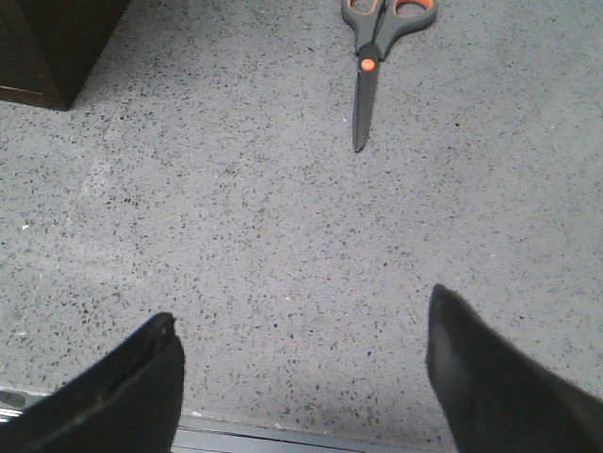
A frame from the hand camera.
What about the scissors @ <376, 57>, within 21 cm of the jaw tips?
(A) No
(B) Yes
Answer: (A) No
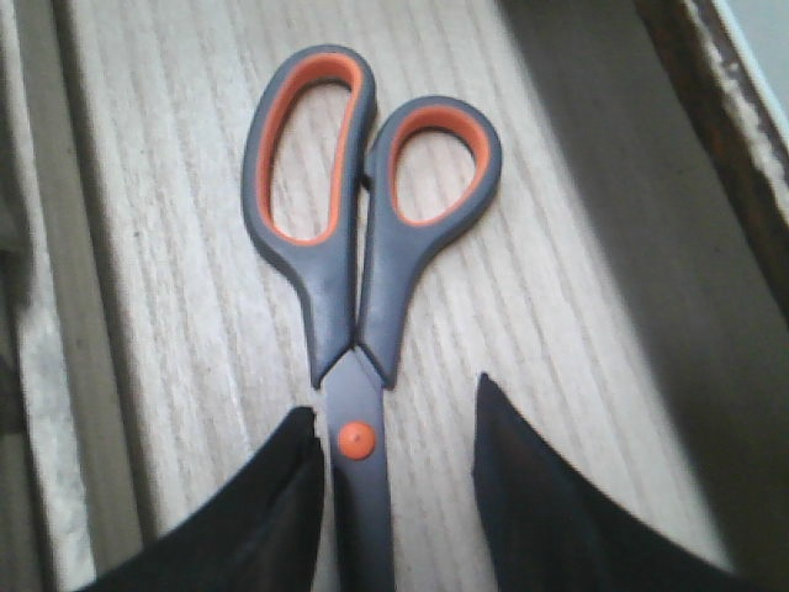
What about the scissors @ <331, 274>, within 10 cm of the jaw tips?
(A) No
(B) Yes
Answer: (B) Yes
